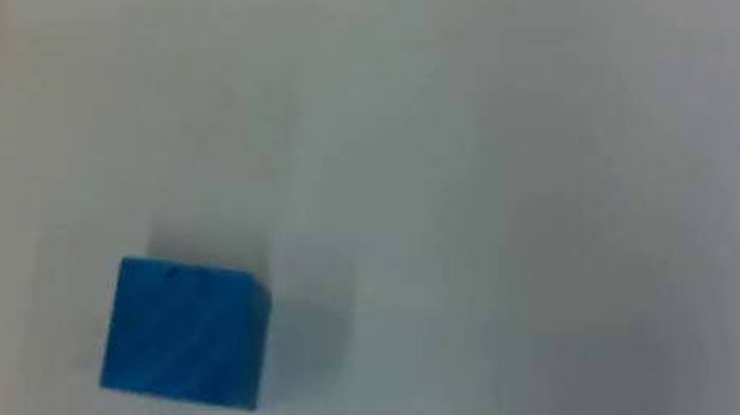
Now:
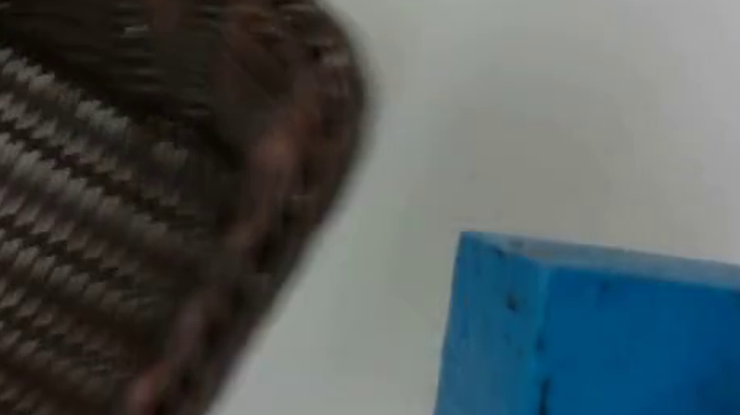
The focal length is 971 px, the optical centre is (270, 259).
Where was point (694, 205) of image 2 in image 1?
[287, 63]
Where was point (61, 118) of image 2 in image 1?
out of view
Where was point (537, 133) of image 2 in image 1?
[141, 41]
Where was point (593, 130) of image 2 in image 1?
[188, 23]
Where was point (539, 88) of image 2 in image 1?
[133, 0]
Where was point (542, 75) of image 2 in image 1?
out of view
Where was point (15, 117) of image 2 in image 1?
out of view
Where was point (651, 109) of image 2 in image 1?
out of view
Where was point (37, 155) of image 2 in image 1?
out of view
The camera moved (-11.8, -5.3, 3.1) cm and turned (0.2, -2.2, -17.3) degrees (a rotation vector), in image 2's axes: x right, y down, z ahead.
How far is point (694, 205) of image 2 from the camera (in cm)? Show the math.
Match in image 1: (287, 63)
Lens distortion: small
Without the rotation = (287, 63) rotated by (-0.2, 2.2, 17.3) degrees = (381, 86)
Shift in x = 381 − 694 = -313 px
Pixels from centre = 381 − 270 = 111 px
Depth = (focal length × move right − pixels from centre × move ahead) ÷ shift = (971 × (-11.8) − 111 × 3.1) ÷ (-313) = (-11457.8 − 344.1) ÷ (-313) = -11801.9 ÷ (-313) = 37.7 cm
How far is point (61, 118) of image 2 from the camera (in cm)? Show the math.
Match in image 1: out of view, so can't triangulate
Depth by eye ≈ 41.2 cm
